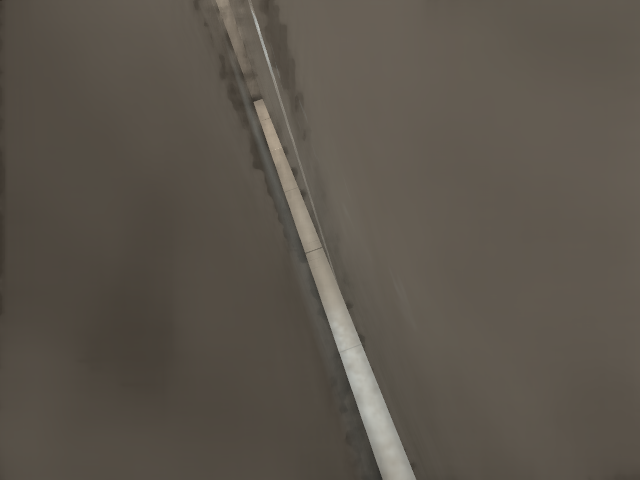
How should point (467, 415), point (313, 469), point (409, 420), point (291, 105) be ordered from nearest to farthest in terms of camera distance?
point (313, 469), point (467, 415), point (409, 420), point (291, 105)

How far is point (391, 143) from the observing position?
188 mm

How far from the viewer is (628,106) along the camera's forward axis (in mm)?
61

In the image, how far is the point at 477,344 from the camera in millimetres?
170

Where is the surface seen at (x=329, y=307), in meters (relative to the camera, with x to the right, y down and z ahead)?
(0.044, 0.315, 1.513)

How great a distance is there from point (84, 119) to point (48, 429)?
0.058 meters

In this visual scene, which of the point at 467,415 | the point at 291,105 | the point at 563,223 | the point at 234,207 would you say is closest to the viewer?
the point at 563,223

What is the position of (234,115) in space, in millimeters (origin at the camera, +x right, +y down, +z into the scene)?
(-116, -168, 438)

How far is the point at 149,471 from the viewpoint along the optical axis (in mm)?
50

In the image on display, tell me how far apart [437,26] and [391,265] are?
215 millimetres

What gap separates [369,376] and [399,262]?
1.128 m

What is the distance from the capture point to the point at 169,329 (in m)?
0.071

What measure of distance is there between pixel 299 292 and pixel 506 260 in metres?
0.352

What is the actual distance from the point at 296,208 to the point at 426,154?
192.3cm

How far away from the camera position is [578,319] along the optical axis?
0.304 feet

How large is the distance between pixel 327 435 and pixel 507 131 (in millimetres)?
231

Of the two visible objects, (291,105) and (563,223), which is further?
(291,105)

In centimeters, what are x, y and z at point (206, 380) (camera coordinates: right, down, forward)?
(-2.8, 3.4, 7.9)

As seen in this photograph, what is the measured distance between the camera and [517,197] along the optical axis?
0.100 m

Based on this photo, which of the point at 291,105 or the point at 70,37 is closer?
the point at 70,37

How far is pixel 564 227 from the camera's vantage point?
0.282ft

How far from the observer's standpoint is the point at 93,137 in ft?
0.223

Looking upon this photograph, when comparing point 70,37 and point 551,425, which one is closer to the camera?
point 70,37
